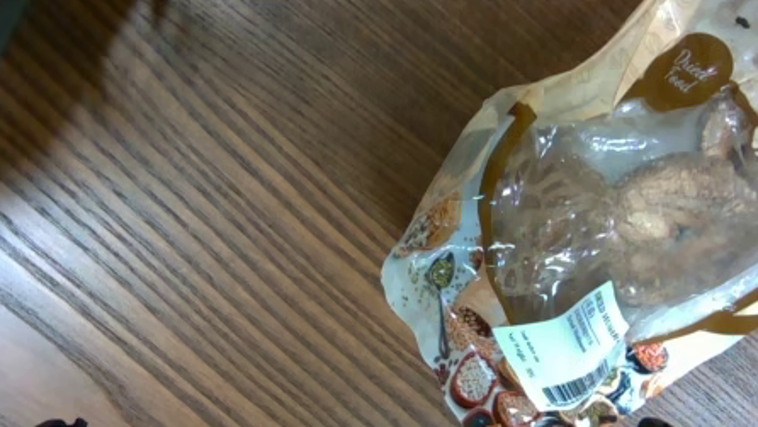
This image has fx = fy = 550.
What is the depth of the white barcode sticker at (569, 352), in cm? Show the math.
Actual size ≈ 3.7 cm
Opposite edges: (518, 374), (626, 329)
Size in pixels = √((626 - 518)² + (374 - 329)²) = 117 px
Distance = focal length · actual size / size in pixels = 550 · 3.7 / 117 = 17.4 cm
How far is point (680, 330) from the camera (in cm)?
19.7
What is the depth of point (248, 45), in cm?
17.3
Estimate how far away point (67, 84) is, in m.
0.176
